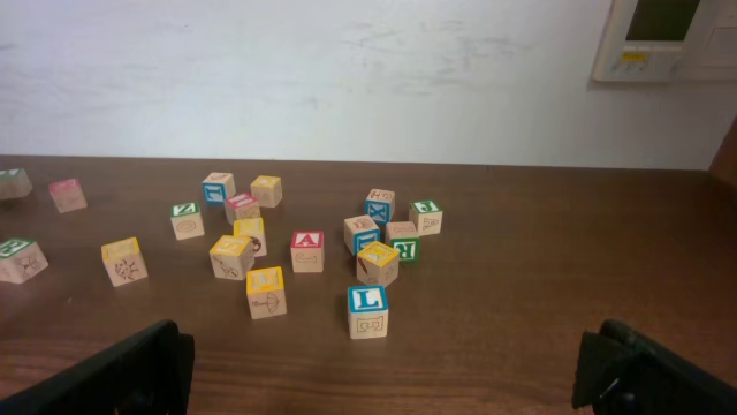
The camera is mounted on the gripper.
Give me the width of the cube, please. Tell me briefly.
Probably around 33 mm.
Depth to the cube, please. Tell me briefly.
368 mm from the camera.
